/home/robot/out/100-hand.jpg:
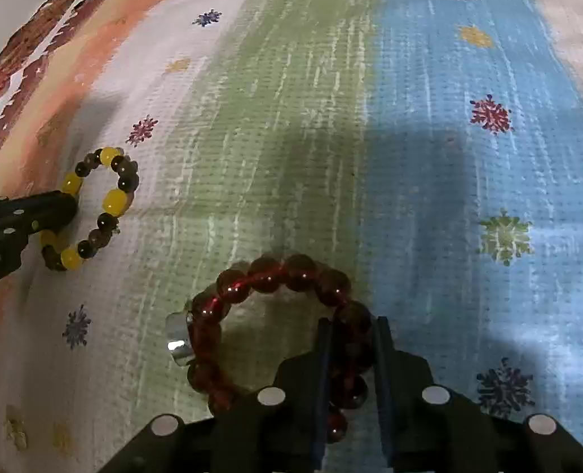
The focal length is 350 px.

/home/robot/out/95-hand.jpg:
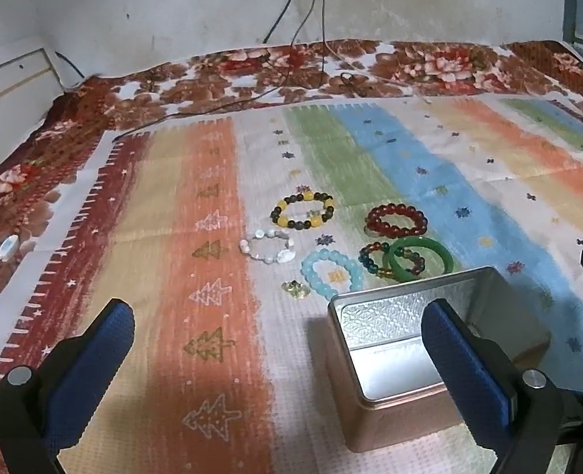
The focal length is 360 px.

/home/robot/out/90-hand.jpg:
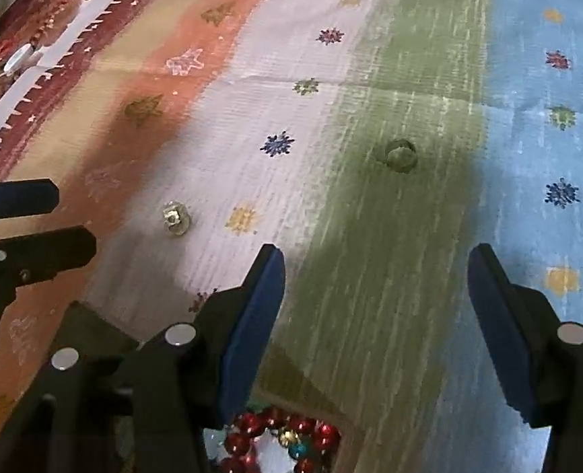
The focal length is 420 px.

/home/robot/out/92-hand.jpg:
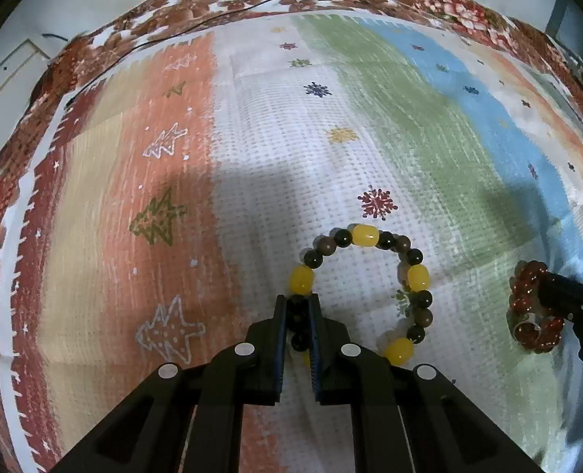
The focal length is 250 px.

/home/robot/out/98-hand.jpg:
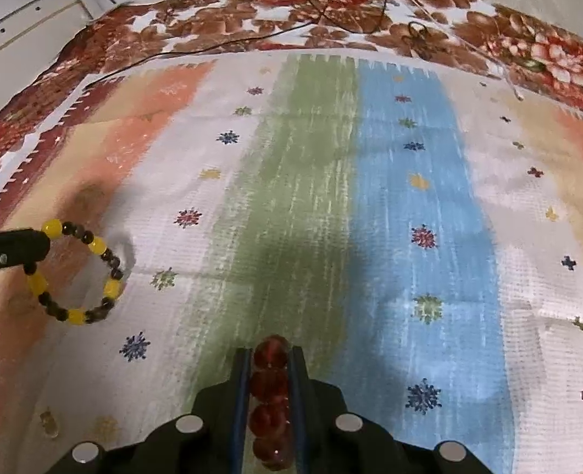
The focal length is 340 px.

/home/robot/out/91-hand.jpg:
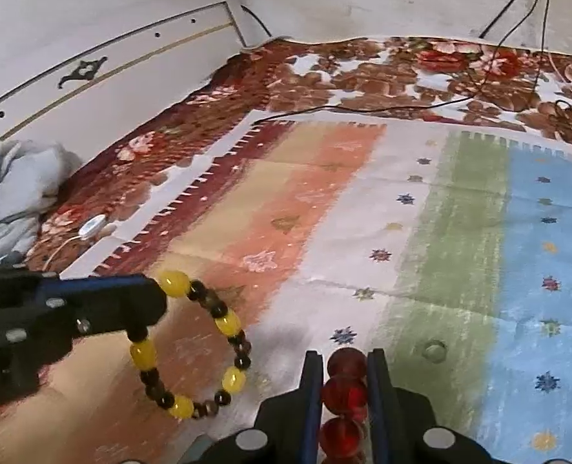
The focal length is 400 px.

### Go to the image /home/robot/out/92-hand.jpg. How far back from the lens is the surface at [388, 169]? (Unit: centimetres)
14.5 cm

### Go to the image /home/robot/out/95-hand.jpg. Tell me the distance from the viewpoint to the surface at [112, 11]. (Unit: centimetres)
92.3 cm

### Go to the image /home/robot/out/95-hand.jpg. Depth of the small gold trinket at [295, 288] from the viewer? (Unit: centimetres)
34.8 cm

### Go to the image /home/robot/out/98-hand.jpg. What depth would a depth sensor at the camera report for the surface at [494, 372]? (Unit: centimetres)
17.5 cm

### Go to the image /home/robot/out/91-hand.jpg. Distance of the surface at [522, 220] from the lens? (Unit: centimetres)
43.1 cm

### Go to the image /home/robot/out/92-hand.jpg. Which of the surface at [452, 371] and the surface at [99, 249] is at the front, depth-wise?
The surface at [452, 371]

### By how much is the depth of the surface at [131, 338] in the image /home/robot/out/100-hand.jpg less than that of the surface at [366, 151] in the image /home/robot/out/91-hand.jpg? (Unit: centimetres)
49.4 cm

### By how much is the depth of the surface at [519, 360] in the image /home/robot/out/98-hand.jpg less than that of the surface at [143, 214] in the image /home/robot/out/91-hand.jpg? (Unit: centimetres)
42.3 cm

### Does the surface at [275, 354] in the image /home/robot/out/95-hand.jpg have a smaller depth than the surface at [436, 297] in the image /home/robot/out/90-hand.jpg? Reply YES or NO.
NO

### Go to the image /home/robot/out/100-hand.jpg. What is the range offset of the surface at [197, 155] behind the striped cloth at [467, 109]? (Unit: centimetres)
3.0 cm

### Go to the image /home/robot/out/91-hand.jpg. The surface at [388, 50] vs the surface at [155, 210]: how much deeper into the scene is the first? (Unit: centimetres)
37.7 cm

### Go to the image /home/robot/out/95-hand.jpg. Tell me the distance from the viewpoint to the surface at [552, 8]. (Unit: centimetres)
99.5 cm

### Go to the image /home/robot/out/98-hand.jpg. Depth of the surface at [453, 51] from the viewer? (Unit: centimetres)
51.6 cm

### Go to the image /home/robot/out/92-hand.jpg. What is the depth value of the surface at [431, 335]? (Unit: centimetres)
10.3 cm

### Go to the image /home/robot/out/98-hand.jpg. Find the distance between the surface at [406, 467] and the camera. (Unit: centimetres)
6.1 cm

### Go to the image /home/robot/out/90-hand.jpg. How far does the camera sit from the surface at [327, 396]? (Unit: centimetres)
20.6 cm

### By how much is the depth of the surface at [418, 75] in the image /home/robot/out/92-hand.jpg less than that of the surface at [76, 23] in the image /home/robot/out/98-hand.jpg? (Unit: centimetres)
55.6 cm

